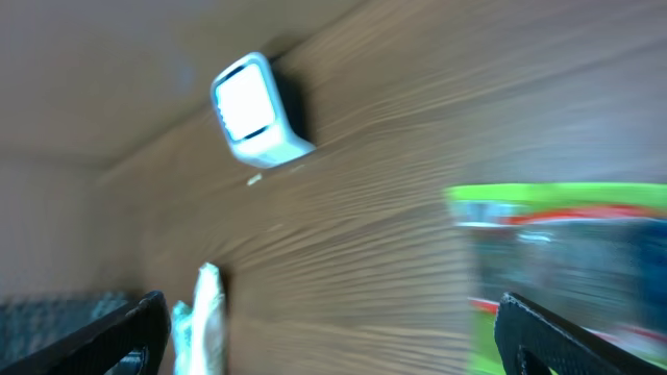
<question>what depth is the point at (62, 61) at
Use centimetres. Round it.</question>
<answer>49 centimetres</answer>
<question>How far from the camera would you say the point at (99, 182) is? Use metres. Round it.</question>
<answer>0.98 metres</answer>
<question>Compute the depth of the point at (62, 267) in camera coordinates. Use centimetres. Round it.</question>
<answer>94 centimetres</answer>
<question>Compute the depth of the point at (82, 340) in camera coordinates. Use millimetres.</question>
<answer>65 millimetres</answer>
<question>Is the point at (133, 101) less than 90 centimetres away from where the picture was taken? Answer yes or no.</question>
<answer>Yes</answer>
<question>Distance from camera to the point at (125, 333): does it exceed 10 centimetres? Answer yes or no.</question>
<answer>No</answer>
